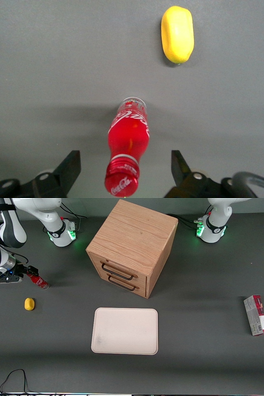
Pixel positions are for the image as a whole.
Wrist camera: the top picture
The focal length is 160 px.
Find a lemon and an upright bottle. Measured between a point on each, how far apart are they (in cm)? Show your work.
Lemon: pixel (177, 34), depth ≈ 22.9 cm
Upright bottle: pixel (128, 144), depth ≈ 15.2 cm
Difference across the image ≈ 15.3 cm
Depth difference = 22.9 - 15.2 = 7.7 cm
Total distance = √(difference across the image² + depth difference²) = √(15.3² + 7.7²) = 17.1 cm
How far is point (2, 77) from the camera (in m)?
0.292
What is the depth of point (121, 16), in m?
0.264
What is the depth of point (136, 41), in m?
0.273
